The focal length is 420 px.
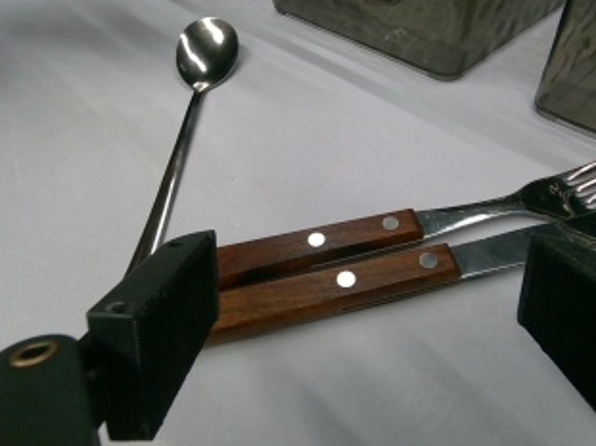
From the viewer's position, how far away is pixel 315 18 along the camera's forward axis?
261mm

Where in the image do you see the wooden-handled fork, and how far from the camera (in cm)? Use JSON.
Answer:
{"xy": [458, 219], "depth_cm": 15.0}

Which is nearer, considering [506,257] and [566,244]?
[566,244]

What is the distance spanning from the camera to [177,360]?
74 millimetres

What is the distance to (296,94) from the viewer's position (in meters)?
0.22

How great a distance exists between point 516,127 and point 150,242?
165 millimetres

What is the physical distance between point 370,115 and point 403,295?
0.10 meters

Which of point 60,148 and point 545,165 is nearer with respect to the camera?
point 545,165

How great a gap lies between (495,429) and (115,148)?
7.76 inches

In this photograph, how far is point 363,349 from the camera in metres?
0.13

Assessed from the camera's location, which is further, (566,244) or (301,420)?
(301,420)

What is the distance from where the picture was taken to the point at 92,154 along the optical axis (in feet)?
0.69

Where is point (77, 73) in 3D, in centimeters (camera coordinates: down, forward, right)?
(-9.2, 26.5, -13.5)

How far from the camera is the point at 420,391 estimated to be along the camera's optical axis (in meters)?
0.12

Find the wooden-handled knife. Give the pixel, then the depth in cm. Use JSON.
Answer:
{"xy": [420, 272], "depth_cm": 13.1}

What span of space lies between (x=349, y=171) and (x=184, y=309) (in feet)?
0.37

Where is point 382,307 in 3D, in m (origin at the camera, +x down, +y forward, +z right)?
(0.028, 0.135, 0.028)

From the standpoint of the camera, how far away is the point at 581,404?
107 mm

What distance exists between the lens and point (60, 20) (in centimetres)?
32.4
